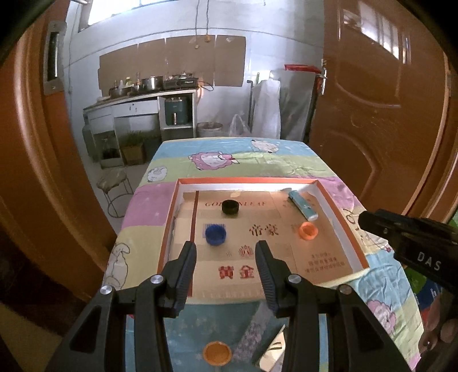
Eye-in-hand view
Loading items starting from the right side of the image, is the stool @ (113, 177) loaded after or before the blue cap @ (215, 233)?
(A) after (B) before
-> A
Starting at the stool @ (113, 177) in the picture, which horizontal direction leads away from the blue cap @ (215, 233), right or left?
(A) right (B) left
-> B
